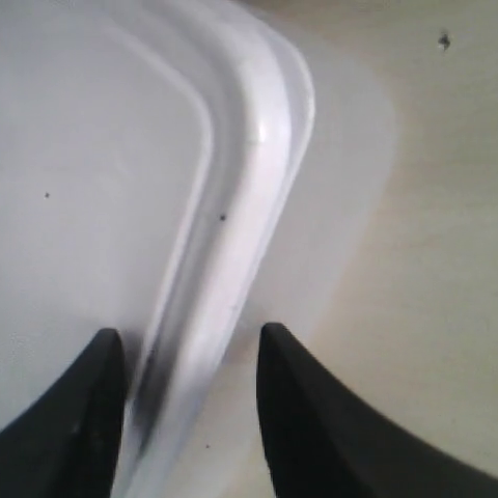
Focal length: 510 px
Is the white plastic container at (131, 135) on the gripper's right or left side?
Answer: For the white plastic container at (131, 135), it's left.
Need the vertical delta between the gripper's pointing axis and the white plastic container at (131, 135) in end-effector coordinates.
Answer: Estimate: 0.05 m up.
